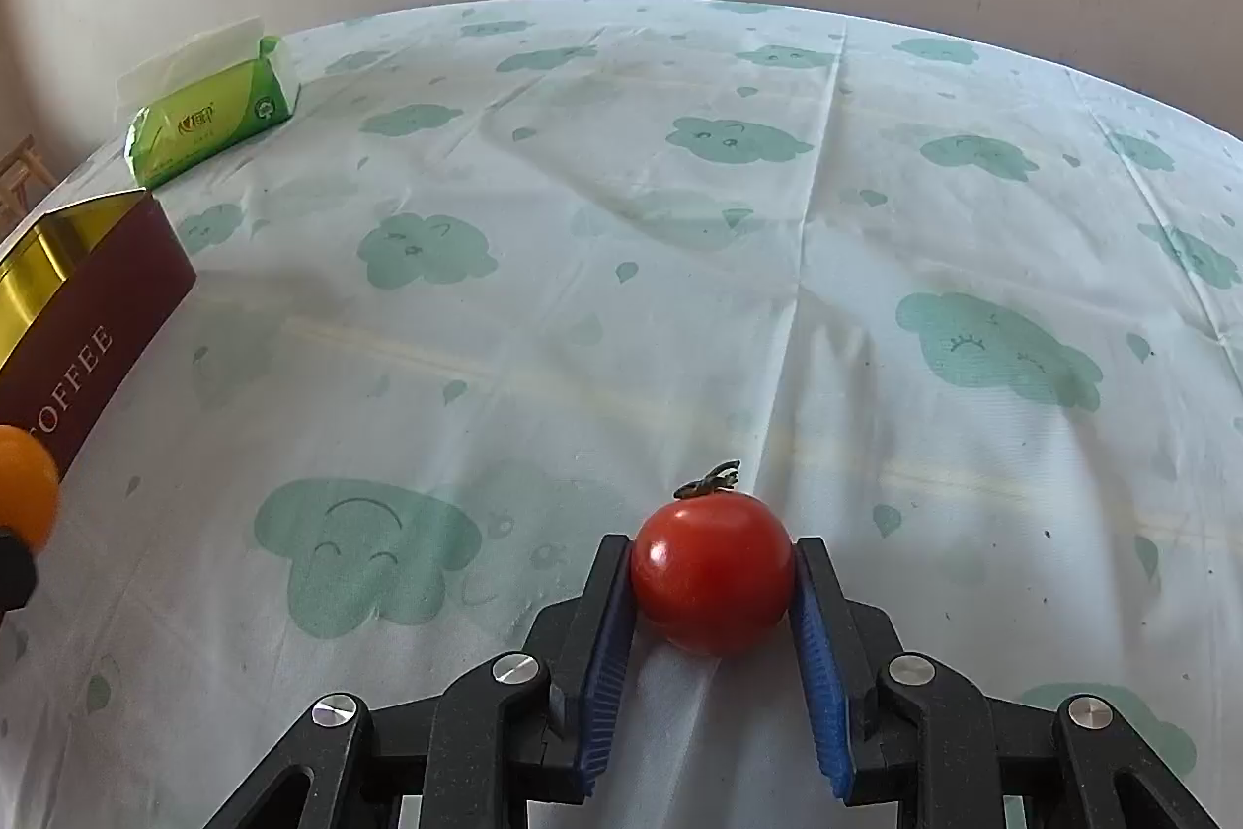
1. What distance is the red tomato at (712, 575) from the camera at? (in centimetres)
The range from the camera to the red tomato at (712, 575) is 10.2 cm.
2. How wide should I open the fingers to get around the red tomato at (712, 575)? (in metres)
Side to side, the width of the red tomato at (712, 575) is about 0.031 m.
